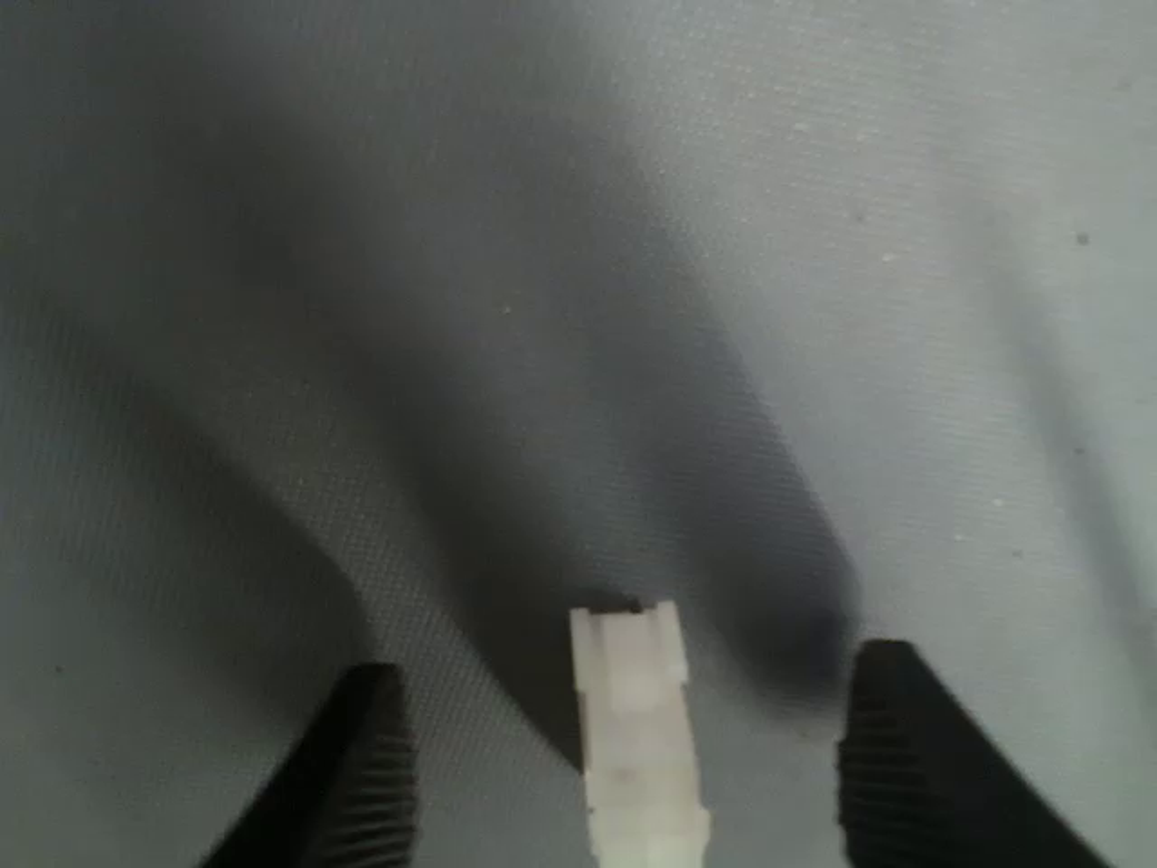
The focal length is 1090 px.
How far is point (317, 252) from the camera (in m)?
0.105
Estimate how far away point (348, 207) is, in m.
0.103
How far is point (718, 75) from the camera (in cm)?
9.9
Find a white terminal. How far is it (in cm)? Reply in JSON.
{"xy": [640, 769], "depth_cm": 10.3}
